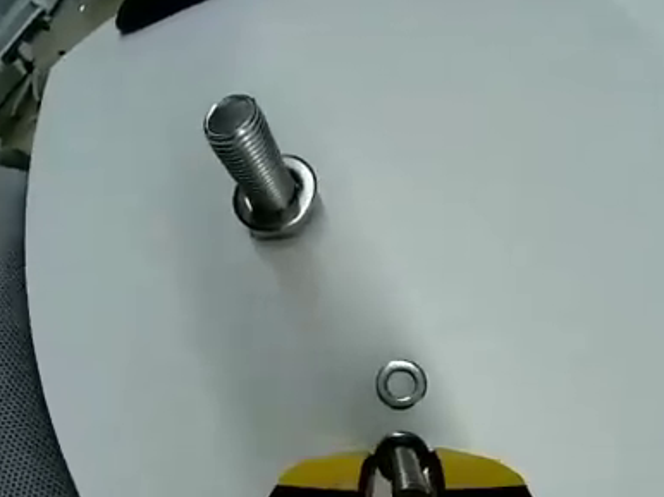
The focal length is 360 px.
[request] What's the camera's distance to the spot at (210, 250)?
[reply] 16.4 cm
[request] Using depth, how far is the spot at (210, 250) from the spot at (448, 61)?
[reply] 16.7 cm
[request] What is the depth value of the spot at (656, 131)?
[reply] 15.5 cm
